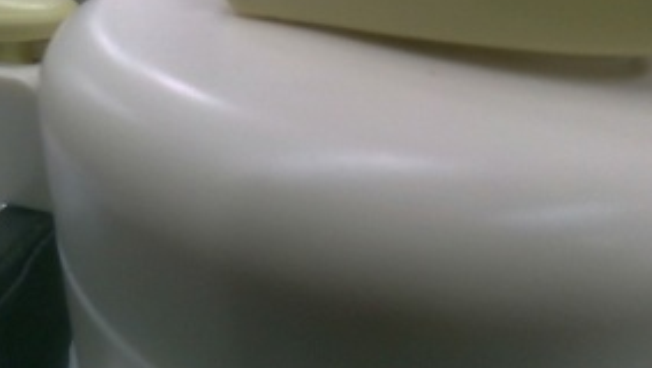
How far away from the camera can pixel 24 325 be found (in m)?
0.060

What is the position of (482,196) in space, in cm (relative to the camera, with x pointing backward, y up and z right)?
(-4.3, -0.1, 1.3)

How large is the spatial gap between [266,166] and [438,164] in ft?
0.048

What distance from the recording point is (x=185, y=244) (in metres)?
0.043

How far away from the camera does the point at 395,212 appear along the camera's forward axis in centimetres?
4.2

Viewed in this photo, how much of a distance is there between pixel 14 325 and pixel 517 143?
0.197 ft

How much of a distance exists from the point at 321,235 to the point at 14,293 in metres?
0.042

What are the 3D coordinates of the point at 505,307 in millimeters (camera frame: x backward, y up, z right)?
(-42, -10, 14)

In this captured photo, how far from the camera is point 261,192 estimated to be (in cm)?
4.2

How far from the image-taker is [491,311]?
0.140 feet

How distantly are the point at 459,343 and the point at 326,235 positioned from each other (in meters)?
0.015

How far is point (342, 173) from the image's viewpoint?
42 mm

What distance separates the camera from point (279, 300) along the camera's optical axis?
43mm

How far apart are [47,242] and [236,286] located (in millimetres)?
36

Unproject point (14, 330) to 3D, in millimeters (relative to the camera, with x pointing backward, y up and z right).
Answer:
(-58, -18, -38)

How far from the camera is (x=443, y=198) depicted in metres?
0.042

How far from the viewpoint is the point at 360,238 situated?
41mm
